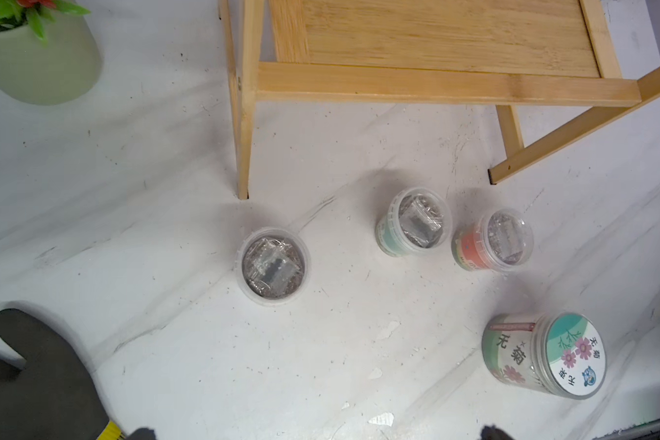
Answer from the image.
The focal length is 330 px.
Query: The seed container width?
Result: About 7.8 centimetres
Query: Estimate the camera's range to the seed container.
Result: About 32.9 centimetres
